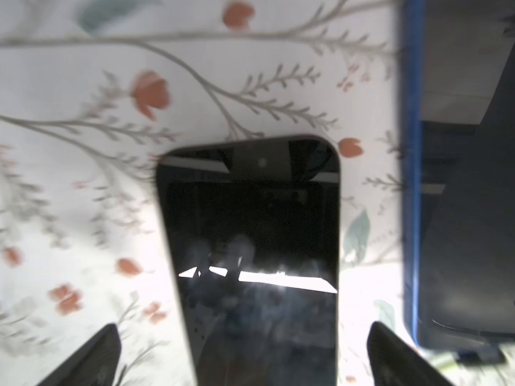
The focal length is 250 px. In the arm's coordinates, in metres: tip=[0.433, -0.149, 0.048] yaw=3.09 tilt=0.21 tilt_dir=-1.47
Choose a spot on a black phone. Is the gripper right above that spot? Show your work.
Black phone: at (252, 260)
Spot straight below the gripper: (242, 293)
Gap right in the picture ≈ 0.004 m
Gap up in the picture ≈ 0.017 m
Picture right, in the arm's axes = (cos(yaw), sin(yaw)) = (cos(3.09), sin(3.09)) = (-0.999, 0.052)
Picture up, in the arm's axes = (-sin(yaw), cos(yaw)) = (-0.052, -0.999)
Move = gap right × picture right + gap up × picture up = 0.004 × (-0.999, 0.052) + 0.017 × (-0.052, -0.999) = (-0.005, -0.017) m
Goal = tip + move = (0.433, -0.149) + (-0.005, -0.017) = (0.428, -0.166) m
Length of the move = √((-0.005)² + (-0.017)²) = 0.018 m
Lined up (within 0.02 m)? 0.018 < 0.02, so yes
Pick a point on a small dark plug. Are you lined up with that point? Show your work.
Small dark plug: at (475, 356)
Spot straight below the gripper: (242, 293)
Gap right in the picture ≈ 0.111 m
Gap up in the picture ≈ -0.027 m
Picture right, in the arm's axes = (cos(yaw), sin(yaw)) = (cos(3.09), sin(3.09)) = (-0.999, 0.052)
Picture up, in the arm's axes = (-sin(yaw), cos(yaw)) = (-0.052, -0.999)
Move = gap right × picture right + gap up × picture up = 0.111 × (-0.999, 0.052) + (-0.027) × (-0.052, -0.999) = (-0.109, 0.033) m
Goal = tip + move = (0.433, -0.149) + (-0.109, 0.033) = (0.324, -0.116) m
Length of the move = √((-0.109)² + 0.033²) = 0.114 m
Lined up (within 0.02 m)? 0.114 ≥ 0.02, so no
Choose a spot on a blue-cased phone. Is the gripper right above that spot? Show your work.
Blue-cased phone: at (502, 202)
Spot straight below the gripper: (242, 293)
Gap right in the picture ≈ 0.099 m
Gap up in the picture ≈ 0.046 m
Picture right, in the arm's axes = (cos(yaw), sin(yaw)) = (cos(3.09), sin(3.09)) = (-0.999, 0.052)
Picture up, in the arm's axes = (-sin(yaw), cos(yaw)) = (-0.052, -0.999)
Move = gap right × picture right + gap up × picture up = 0.099 × (-0.999, 0.052) + 0.046 × (-0.052, -0.999) = (-0.101, -0.041) m
Goal = tip + move = (0.433, -0.149) + (-0.101, -0.041) = (0.332, -0.190) m
Length of the move = √((-0.101)² + (-0.041)²) = 0.109 m
Lined up (within 0.02 m)? 0.109 ≥ 0.02, so no
